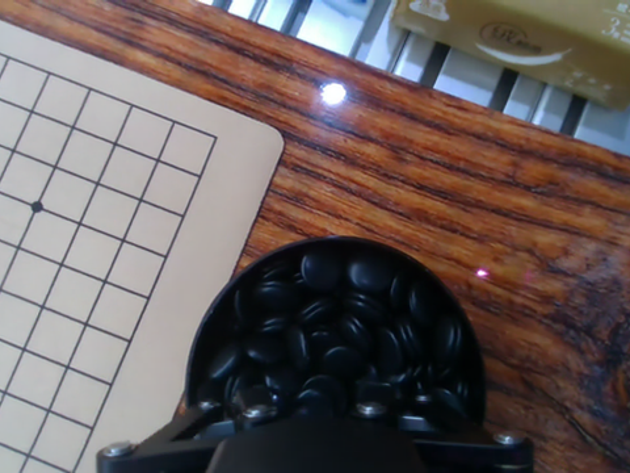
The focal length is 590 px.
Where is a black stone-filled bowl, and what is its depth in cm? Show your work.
Position in the image: (337, 310)
Opposite edges: (202, 321), (473, 333)
Size in the image = sqrt((473 - 202)^2 + (333 - 321)^2) = 271 px
Actual size ≈ 11.7 cm
Depth = focal length * actual size / size in the image = 590 * 11.7 / 271 = 25.5 cm
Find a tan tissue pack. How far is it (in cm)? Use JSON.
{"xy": [597, 46], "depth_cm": 27.4}
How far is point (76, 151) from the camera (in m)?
0.310
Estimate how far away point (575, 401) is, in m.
0.300
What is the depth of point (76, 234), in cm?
30.4
